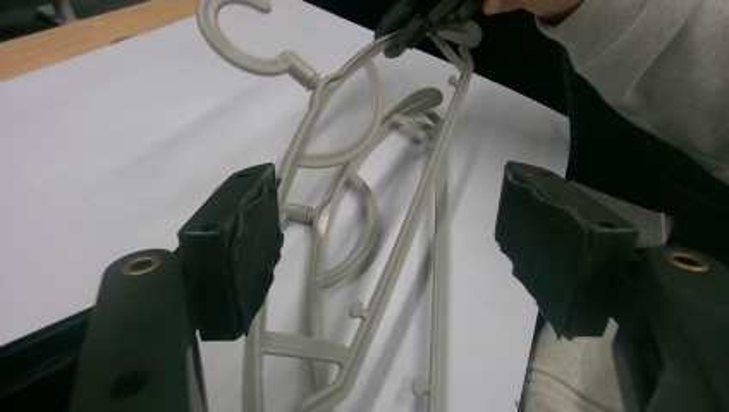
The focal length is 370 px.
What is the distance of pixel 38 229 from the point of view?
25.2 centimetres

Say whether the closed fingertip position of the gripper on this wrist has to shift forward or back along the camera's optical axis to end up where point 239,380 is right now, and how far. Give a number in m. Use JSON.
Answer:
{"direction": "forward", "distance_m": 0.105}

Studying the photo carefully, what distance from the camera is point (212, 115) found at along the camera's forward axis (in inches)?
14.37

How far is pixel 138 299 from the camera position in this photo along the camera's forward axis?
64 millimetres

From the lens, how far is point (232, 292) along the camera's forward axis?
0.077 meters

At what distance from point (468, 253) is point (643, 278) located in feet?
0.829

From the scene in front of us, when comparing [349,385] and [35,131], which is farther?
[35,131]

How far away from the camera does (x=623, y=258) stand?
2.89 inches

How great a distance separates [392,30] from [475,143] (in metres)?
0.176

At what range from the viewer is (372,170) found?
0.360 m

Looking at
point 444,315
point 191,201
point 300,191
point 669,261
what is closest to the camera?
point 669,261

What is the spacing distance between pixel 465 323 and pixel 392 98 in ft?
0.926

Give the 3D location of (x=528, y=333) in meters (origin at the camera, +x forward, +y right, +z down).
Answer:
(0.277, 0.122, 0.095)

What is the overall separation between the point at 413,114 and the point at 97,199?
30.9cm

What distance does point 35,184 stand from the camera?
0.900 feet

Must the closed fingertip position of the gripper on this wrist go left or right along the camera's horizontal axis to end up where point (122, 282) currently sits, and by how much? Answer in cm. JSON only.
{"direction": "left", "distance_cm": 5.4}

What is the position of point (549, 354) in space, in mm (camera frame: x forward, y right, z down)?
(310, 155, 124)

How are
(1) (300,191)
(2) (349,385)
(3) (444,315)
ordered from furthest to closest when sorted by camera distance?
(1) (300,191), (3) (444,315), (2) (349,385)

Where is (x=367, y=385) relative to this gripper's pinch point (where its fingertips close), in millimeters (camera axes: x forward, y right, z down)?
(118, -8, 109)

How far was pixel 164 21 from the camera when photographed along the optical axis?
19.50 inches

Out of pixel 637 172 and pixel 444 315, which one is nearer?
pixel 444 315

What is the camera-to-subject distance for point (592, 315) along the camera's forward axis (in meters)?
0.078

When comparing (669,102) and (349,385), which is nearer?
(349,385)

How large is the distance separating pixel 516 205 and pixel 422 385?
0.181m

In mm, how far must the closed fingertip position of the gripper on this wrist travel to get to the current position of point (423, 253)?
203

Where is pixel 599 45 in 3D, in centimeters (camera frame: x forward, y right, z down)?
(32.8, 20.8, -14.3)

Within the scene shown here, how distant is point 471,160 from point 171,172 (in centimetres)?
29.2
